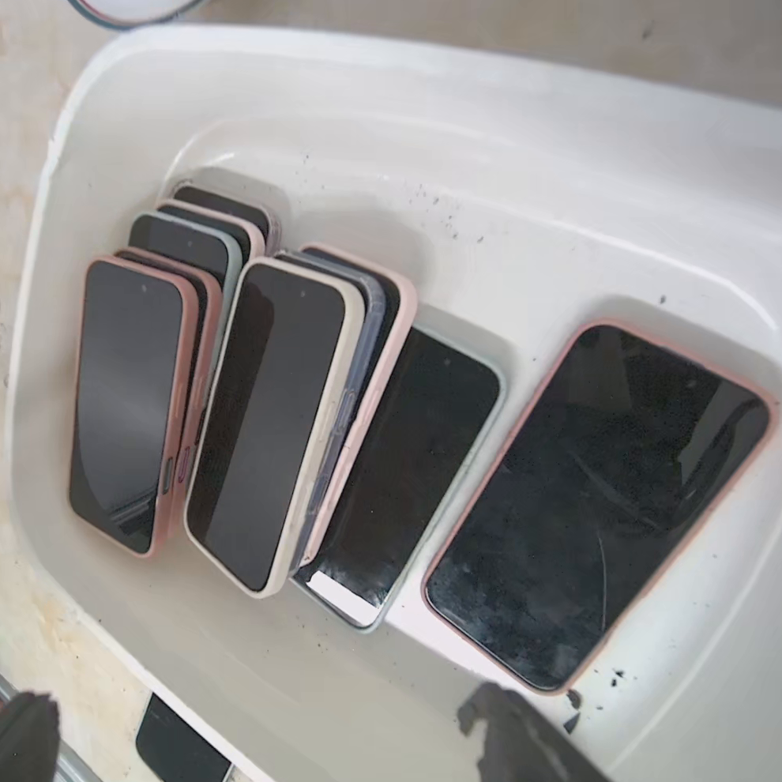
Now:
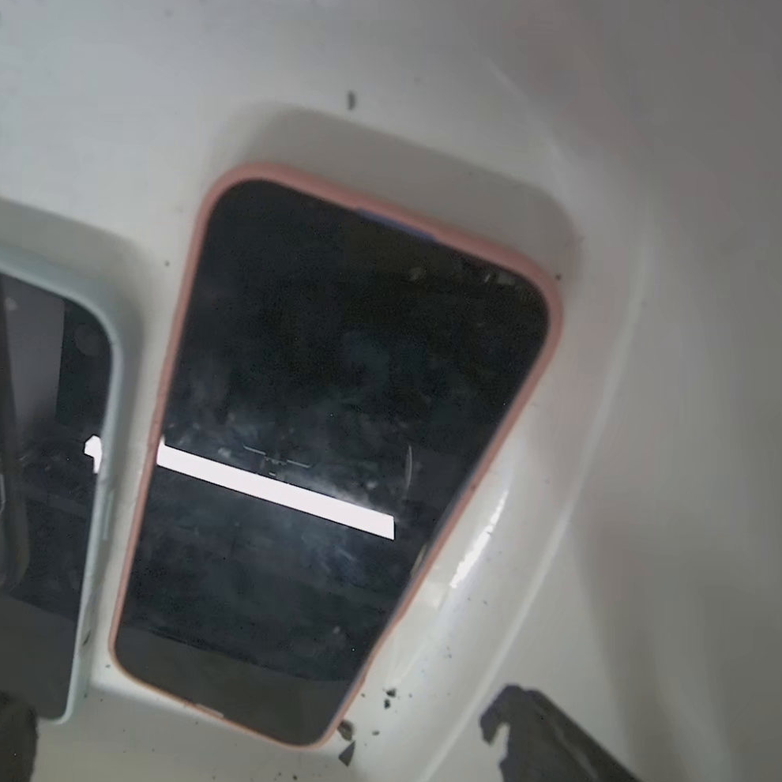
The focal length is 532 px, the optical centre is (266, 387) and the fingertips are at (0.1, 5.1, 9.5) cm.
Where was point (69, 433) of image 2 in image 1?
[455, 431]
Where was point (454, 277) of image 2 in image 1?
[714, 388]
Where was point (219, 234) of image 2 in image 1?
[578, 348]
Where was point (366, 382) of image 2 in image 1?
[649, 437]
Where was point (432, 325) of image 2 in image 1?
[696, 411]
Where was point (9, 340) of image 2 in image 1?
[440, 378]
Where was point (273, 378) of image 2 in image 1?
[593, 424]
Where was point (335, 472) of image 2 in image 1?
[620, 485]
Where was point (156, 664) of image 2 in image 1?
[451, 600]
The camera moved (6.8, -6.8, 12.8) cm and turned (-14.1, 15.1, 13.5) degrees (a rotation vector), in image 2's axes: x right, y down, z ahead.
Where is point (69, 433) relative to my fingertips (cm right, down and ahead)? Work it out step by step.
Same point in image 1: (455, 431)
Lens distortion: small
Without the rotation = (455, 431) rotated by (14.1, -15.1, -13.5) degrees = (300, 273)
Shift in x = 300 - 69 = 231 px
Pixels from centre = 300 - 266 = 34 px
Depth = (focal length * move right - pixels from centre * move ahead) / shift = (532 * 6.8 - 34 * 12.8) / 231 = (3617.6 - 435.2) / 231 = 3182.4 / 231 = 13.8 cm
Right of the camera = (x - centre x) * depth / focal length = (69 - 266) * 13.8 / 532 = -5.1 cm
Down from the camera = (y - centre y) * depth / focal length = (433 - 387) * 13.8 / 532 = 1.2 cm
From the fingertips = (right, down, depth) - fingertips = (-5.1, 1.2, 13.8) - (0.1, 5.1, 9.5) = (-5.2, -3.9, 4.3) cm
If I closed now, would that point be between the fingertips? no
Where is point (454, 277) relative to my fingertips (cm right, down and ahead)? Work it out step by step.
Same point in image 1: (714, 388)
Lens distortion: small, but non-square pixels can throw off triangulation
Depth by eye ≈ 10.7 cm
Right of the camera = (x - centre x) * depth / focal length = (454 - 266) * 10.7 / 532 = 3.8 cm
Down from the camera = (y - centre y) * depth / focal length = (277 - 387) * 10.7 / 532 = -2.2 cm
From the fingertips = (right, down, depth) - fingertips = (3.8, -2.2, 10.7) - (0.1, 5.1, 9.5) = (3.7, -7.3, 1.2) cm
If I closed now, would that point be between the fingertips? no
